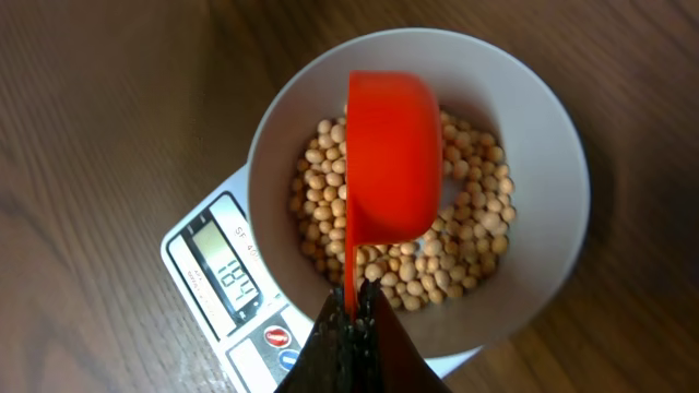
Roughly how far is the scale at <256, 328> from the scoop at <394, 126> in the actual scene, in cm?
14.4 cm
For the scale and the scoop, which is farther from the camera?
the scale
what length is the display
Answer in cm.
5.1 cm
